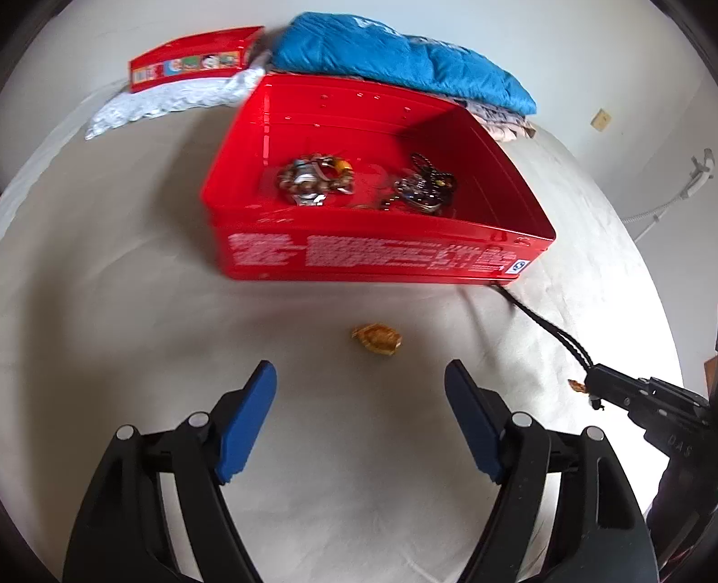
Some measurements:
In this image, the depth of the small amber pendant at (x=376, y=339) is roughly 169 millimetres.
Measured from the camera, the farther of the surface at (x=259, y=273) and the surface at (x=290, y=393) is the surface at (x=259, y=273).
The camera's distance to the tin at (x=373, y=256) comes out to 170 millimetres.
The z-distance from the camera to the surface at (x=399, y=481) is 135 millimetres.
From the lens, the surface at (x=320, y=383) is about 156 millimetres away.
The range from the camera to the surface at (x=599, y=275) is 293 millimetres.
Along the camera's viewing axis, the surface at (x=418, y=196) is 249 millimetres out.
distance from the small amber pendant at (x=376, y=339) to the surface at (x=418, y=196) is roughly 151 millimetres
